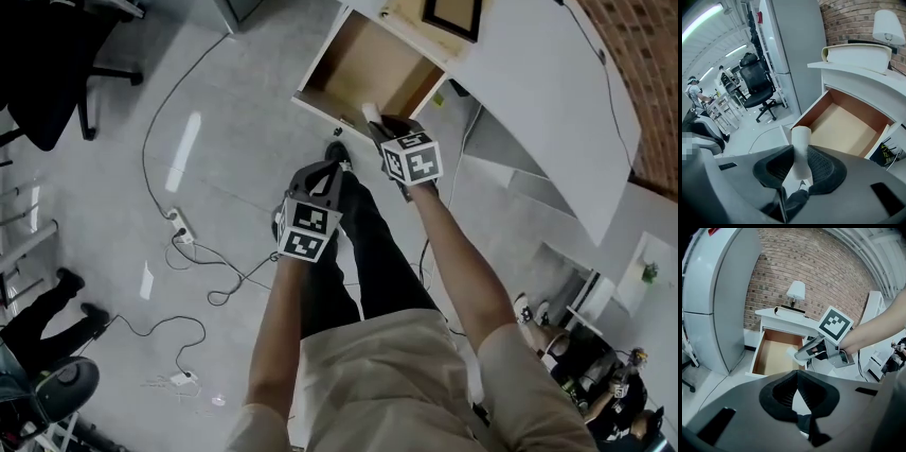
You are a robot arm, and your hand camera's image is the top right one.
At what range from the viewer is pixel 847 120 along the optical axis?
0.842 feet

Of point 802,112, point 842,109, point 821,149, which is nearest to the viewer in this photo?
point 821,149

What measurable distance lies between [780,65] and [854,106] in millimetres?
625

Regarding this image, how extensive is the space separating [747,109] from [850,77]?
240.9 centimetres

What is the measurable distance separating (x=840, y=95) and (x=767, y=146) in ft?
3.374

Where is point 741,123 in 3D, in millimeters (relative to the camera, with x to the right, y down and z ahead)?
(-1335, 286, 1461)

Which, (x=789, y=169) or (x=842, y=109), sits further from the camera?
(x=842, y=109)

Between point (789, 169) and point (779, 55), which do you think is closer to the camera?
point (789, 169)

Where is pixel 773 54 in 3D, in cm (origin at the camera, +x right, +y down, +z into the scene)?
(-22.8, -59.1, 56.0)

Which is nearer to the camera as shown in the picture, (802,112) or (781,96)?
(802,112)

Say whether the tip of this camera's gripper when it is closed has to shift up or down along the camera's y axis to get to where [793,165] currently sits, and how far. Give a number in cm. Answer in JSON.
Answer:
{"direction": "down", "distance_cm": 4.6}

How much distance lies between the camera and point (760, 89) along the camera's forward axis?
126.7cm

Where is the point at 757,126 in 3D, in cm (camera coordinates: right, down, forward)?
(-71.2, 28.0, 121.2)

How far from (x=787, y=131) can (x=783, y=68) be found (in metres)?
0.511

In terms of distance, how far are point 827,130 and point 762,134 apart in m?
1.062

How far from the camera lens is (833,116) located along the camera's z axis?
31.2 cm

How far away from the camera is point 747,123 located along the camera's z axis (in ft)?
4.586

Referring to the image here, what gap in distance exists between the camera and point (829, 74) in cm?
20.9

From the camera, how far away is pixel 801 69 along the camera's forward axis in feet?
1.847

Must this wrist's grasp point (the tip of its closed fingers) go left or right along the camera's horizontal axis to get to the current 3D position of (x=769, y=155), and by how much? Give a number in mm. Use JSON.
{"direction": "left", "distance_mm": 38}

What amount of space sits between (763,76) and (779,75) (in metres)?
0.646

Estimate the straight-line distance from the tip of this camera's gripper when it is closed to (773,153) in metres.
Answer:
0.046

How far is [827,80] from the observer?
9.46 inches

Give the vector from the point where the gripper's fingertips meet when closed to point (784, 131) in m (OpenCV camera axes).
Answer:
(-0.050, 0.028, 0.172)

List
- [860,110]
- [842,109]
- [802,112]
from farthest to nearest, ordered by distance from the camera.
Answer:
[802,112] → [842,109] → [860,110]

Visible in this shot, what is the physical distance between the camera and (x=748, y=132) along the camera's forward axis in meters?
1.173

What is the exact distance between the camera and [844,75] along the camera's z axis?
0.152 meters
